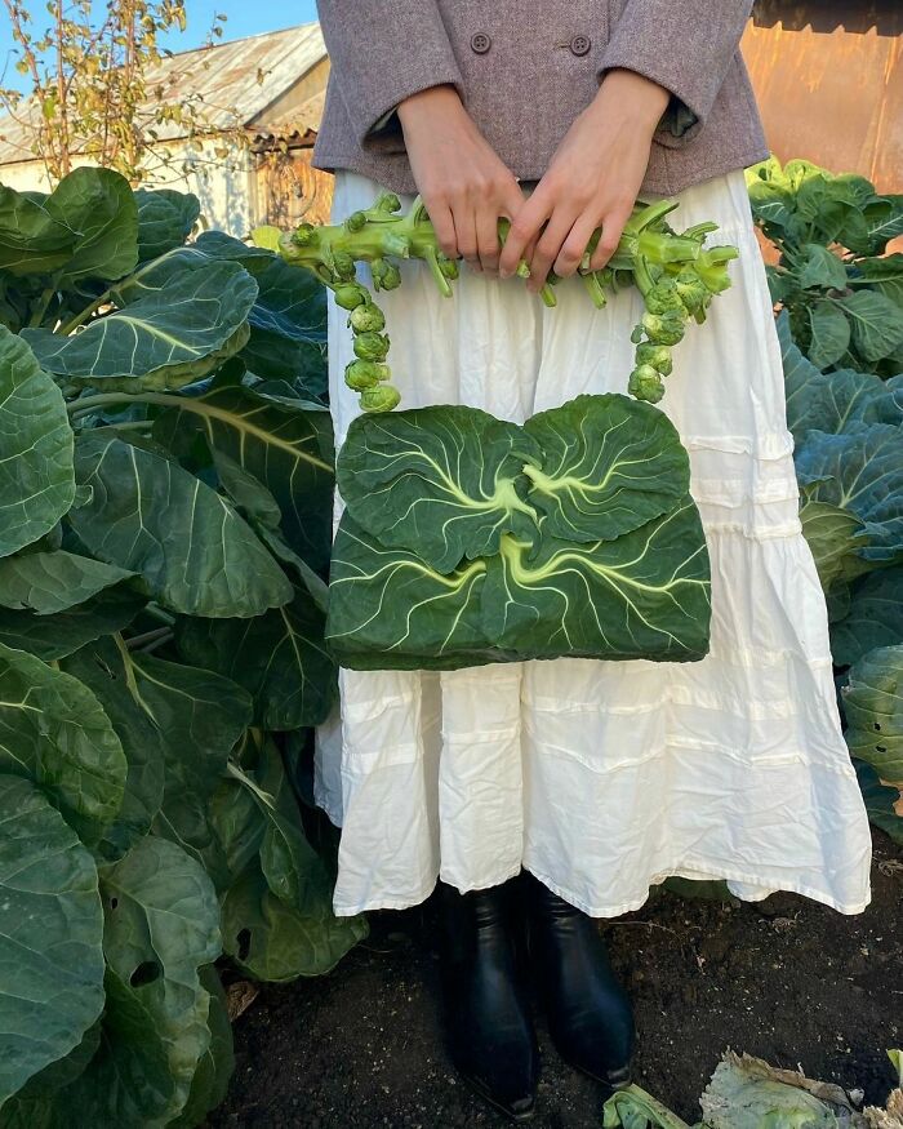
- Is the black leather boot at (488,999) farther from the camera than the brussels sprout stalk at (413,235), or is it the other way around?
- the black leather boot
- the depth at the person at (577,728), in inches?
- 52.0 inches
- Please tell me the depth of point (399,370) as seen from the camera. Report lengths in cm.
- 129.8 centimetres
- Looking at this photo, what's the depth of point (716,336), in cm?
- 125.5 centimetres
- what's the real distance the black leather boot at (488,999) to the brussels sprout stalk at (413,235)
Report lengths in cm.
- 70.9 centimetres
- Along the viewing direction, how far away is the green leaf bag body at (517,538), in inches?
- 47.8 inches
